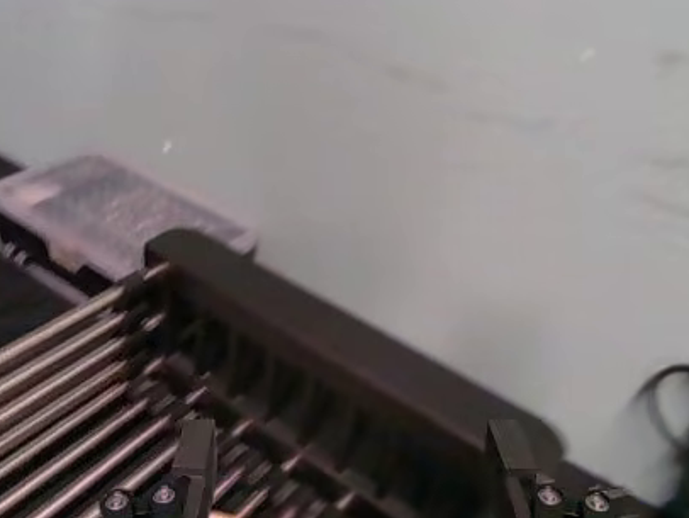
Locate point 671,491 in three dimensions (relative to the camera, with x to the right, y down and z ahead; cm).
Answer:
(16.6, 11.8, 34.5)

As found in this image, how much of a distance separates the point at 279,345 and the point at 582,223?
0.498ft

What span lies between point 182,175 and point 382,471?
252 millimetres

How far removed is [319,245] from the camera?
0.413 meters

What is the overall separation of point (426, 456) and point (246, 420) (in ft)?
0.334

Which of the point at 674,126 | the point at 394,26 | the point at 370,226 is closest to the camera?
the point at 674,126

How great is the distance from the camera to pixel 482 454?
25.7cm

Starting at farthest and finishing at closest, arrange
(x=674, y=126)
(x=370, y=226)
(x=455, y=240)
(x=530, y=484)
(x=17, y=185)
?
(x=17, y=185), (x=370, y=226), (x=455, y=240), (x=674, y=126), (x=530, y=484)

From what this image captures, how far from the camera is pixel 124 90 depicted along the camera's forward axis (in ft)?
1.495

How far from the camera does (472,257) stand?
35.5 centimetres

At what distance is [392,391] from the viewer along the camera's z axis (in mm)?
274

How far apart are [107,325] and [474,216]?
19.0 centimetres

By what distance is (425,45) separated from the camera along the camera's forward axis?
32.2cm

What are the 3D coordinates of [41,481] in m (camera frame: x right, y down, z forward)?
(-0.135, 0.099, 0.296)

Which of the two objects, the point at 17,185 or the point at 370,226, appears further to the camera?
the point at 17,185

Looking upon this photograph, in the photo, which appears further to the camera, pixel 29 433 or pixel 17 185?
pixel 17 185

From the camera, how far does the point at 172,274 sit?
1.075ft

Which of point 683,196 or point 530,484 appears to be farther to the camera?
point 683,196

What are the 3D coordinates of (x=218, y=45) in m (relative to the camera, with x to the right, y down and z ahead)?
(-0.076, -0.128, 0.394)

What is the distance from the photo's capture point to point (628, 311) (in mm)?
319

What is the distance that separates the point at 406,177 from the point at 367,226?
0.140ft

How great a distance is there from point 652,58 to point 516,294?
0.132 meters

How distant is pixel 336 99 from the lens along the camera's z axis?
1.189 feet
